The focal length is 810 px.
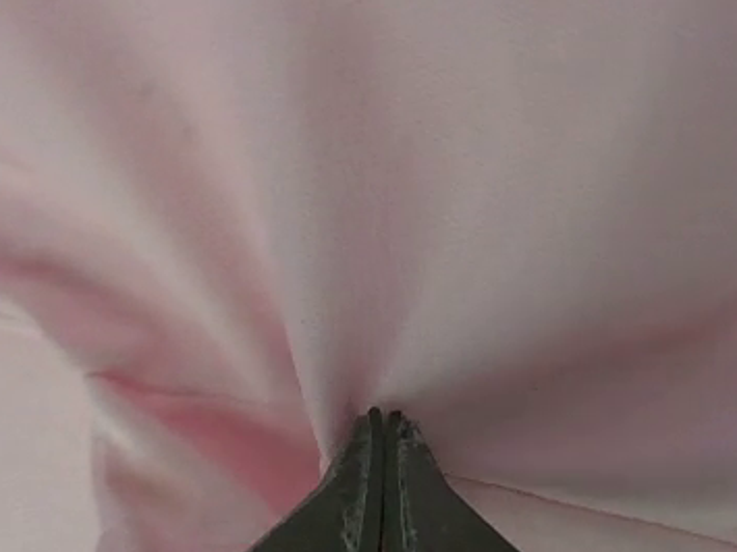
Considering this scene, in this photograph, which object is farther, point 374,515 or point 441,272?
point 441,272

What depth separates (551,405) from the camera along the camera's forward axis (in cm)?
14.5

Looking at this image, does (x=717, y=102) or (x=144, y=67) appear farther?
(x=144, y=67)

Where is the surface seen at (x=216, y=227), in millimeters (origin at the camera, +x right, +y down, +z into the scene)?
(-28, -9, 153)

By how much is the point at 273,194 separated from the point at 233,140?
1.2 cm

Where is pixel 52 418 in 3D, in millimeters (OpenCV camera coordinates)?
(-70, 32, 180)

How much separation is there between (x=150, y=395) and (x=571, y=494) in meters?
0.086

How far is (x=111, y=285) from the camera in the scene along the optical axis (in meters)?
0.162

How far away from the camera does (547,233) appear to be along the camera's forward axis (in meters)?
0.137

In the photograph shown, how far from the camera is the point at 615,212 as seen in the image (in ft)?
0.437

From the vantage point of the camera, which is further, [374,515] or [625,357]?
[625,357]

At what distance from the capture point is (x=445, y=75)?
137 mm

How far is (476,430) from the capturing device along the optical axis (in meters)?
0.149

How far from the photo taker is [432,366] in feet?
0.480

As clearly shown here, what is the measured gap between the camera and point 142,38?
0.150 meters

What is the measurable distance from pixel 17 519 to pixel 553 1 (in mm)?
164

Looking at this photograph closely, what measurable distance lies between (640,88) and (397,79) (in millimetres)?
39
